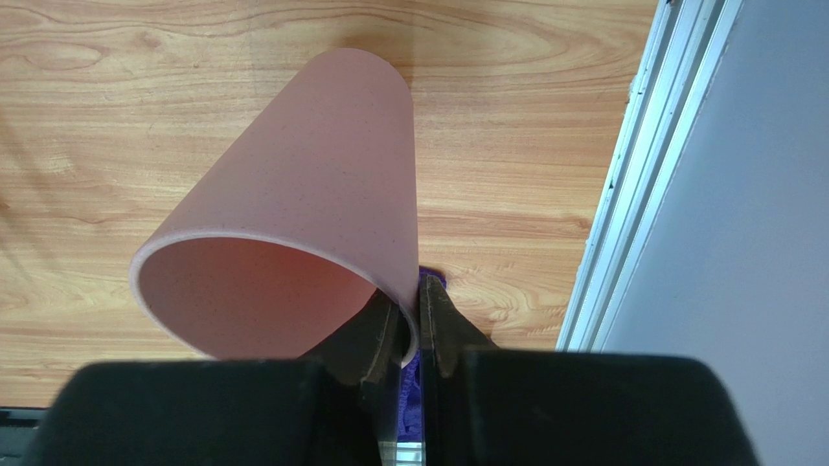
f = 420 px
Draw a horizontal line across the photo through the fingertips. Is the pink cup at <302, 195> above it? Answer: Yes.
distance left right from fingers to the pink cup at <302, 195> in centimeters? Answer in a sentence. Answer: I need to move sideways to line up with the pink cup at <302, 195>, and the move is 2.7 centimeters to the left.
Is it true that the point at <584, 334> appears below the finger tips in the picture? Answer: Yes.
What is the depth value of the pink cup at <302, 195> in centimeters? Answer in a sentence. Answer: The pink cup at <302, 195> lies at roughly 10.8 centimeters from the camera.
